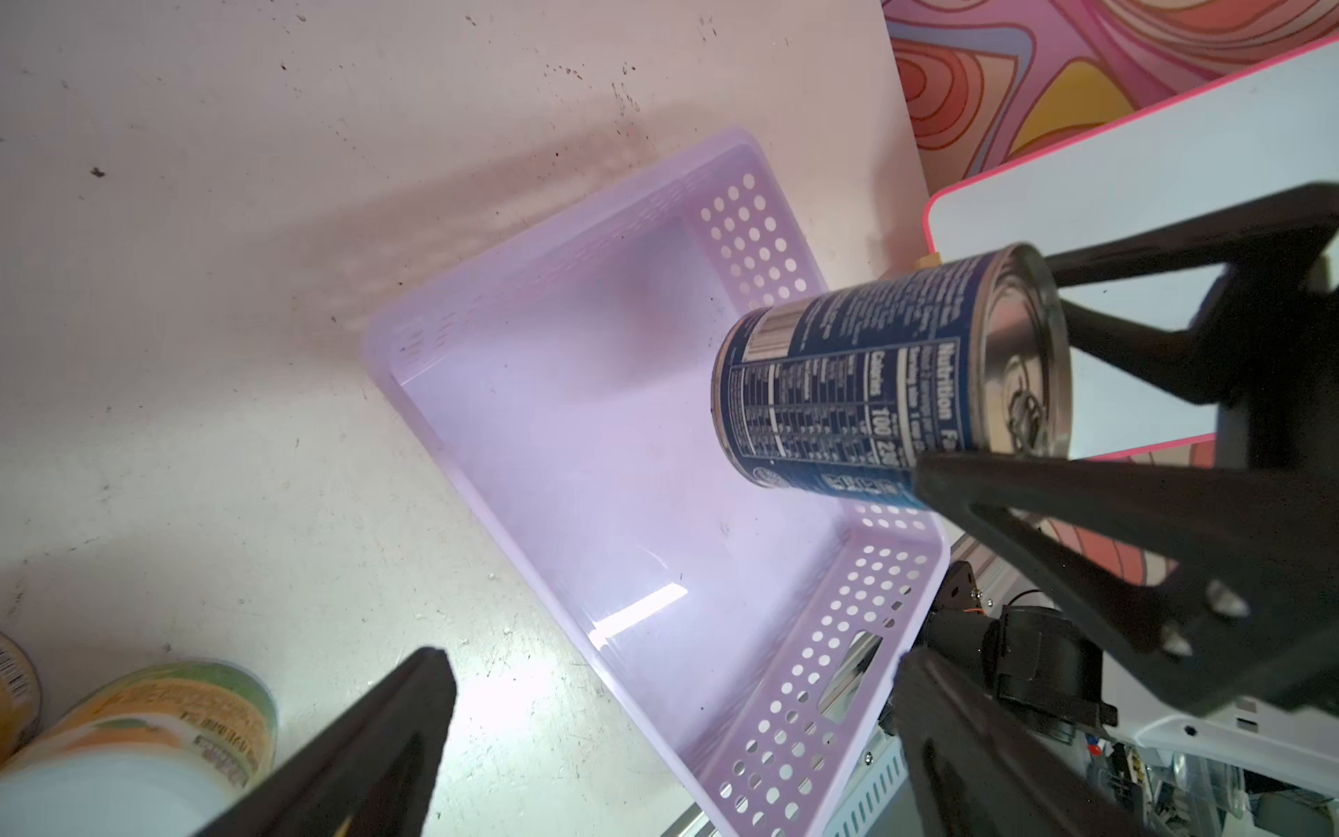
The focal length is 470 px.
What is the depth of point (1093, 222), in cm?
42.3
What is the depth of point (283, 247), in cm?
22.5
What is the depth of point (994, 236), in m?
0.446
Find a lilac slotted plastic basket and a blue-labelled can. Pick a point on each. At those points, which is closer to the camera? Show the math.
Lilac slotted plastic basket: pixel (713, 585), depth ≈ 33.8 cm
Blue-labelled can: pixel (876, 373), depth ≈ 15.5 cm
Comparison: 15.5 < 33.8
Closer: blue-labelled can
